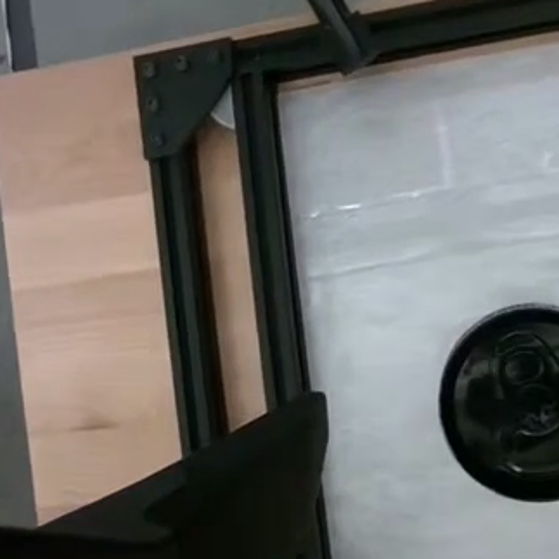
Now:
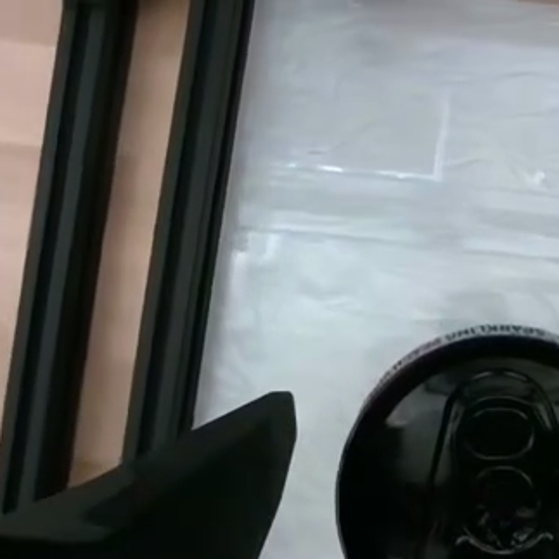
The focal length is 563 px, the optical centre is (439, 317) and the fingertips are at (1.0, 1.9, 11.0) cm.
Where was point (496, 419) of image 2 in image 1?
[518, 359]
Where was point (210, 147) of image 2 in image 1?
[278, 239]
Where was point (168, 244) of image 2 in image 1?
[266, 315]
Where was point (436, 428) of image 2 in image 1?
[487, 375]
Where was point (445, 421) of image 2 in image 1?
[490, 370]
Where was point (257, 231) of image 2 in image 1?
[325, 284]
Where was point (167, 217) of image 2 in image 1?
[260, 296]
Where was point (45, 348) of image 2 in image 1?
[201, 412]
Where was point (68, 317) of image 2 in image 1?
[210, 385]
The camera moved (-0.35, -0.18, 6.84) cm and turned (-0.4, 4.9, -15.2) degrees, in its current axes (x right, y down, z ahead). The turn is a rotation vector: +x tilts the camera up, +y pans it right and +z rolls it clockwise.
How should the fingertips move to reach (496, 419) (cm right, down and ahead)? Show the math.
Match in image 1: (518, 359)
Lens distortion: small
Without the rotation = (518, 359) rotated by (0.4, -4.9, 15.2) degrees = (457, 368)
Disparity in y = 368 - 419 = -51 px
Pixels from centre = 368 - 317 = 51 px
Depth = (focal length * move down - pixels from centre * move ahead) / disparity = (563 * (-0.18) - 51 * 6.84) / (-51) = (-101.34 - 348.84) / (-51) = -450.18 / (-51) = 8.8 cm
Right of the camera = (x - centre x) * depth / focal length = (496 - 439) * 8.8 / 563 = 0.9 cm
Down from the camera = (y - centre y) * depth / focal length = (419 - 317) * 8.8 / 563 = 1.6 cm
Offset = (right, down, depth) - fingertips = (0.9, 1.6, 8.8) - (1.0, 1.9, 11.0) = (-0.1, -0.3, -2.2) cm
Between the fingers? maybe
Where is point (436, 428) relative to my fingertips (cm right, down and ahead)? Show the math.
Match in image 1: (487, 375)
Lens distortion: small
Without the rotation = (487, 375) rotated by (0.4, -4.9, 15.2) degrees = (423, 375)
Disparity in y = 375 - 428 = -53 px
Pixels from centre = 375 - 317 = 58 px
Depth = (focal length * move down - pixels from centre * move ahead) / disparity = (563 * (-0.18) - 58 * 6.84) / (-53) = (-101.34 - 396.72) / (-53) = -498.06 / (-53) = 9.4 cm
Right of the camera = (x - centre x) * depth / focal length = (436 - 439) * 9.4 / 563 = -0.1 cm
Down from the camera = (y - centre y) * depth / focal length = (428 - 317) * 9.4 / 563 = 1.9 cm
Offset = (right, down, depth) - fingertips = (-0.1, 1.9, 9.4) - (1.0, 1.9, 11.0) = (-1.1, 0.0, -1.6) cm
Between the fingers? yes
